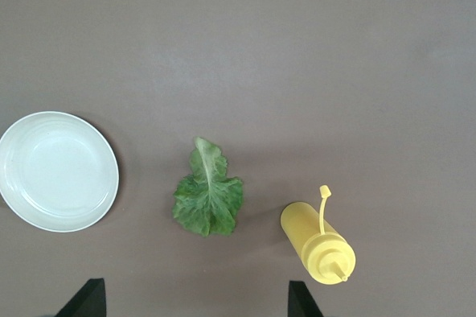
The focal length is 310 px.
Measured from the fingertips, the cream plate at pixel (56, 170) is 44.4 cm away.
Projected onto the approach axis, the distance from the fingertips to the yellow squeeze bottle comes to 20.8 cm.
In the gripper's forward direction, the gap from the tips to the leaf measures 35.5 cm.
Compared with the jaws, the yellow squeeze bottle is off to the right.
